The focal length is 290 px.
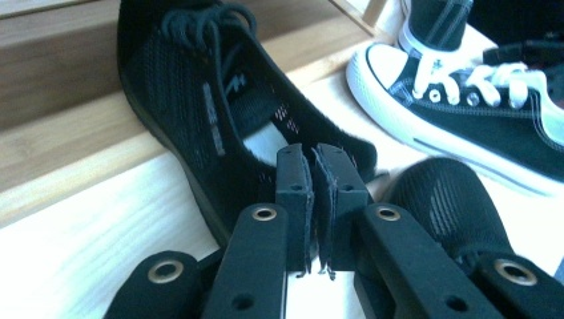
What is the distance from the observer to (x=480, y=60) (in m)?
0.401

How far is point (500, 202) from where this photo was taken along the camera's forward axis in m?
0.279

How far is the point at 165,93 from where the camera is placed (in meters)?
0.189

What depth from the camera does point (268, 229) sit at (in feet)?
0.223

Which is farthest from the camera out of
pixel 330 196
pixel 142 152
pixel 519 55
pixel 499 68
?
pixel 519 55

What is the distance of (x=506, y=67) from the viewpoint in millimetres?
254

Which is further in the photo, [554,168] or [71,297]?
[554,168]

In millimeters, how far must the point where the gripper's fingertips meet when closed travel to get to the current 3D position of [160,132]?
127

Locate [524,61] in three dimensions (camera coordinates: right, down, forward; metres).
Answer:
(0.304, -0.123, 0.359)

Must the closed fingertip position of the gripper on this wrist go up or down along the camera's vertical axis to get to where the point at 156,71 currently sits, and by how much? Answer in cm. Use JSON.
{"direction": "up", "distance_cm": 6.7}

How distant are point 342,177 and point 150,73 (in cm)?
16.4

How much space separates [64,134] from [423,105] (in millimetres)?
311

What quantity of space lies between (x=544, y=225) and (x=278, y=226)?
32.9cm

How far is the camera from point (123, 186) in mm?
220

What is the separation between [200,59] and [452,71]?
0.779 feet

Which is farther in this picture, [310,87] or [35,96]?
[310,87]

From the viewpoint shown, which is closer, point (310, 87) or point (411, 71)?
point (411, 71)

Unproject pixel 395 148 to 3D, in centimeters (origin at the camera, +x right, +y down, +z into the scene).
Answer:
(11.4, -1.2, 28.9)

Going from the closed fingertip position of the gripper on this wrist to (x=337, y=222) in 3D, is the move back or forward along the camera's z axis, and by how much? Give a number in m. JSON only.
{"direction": "back", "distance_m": 0.032}

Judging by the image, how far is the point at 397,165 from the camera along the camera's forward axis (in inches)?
10.95

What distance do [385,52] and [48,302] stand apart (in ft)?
1.098

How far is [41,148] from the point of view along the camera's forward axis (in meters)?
0.217

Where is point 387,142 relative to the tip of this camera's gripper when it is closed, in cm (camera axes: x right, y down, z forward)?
(9.7, -2.5, 17.7)

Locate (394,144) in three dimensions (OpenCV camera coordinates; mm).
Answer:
(114, -16, 291)

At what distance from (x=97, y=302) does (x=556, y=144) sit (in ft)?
1.242

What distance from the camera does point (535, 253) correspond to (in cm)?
25.7

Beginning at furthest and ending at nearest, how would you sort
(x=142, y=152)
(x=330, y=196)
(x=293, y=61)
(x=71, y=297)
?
(x=293, y=61), (x=142, y=152), (x=71, y=297), (x=330, y=196)
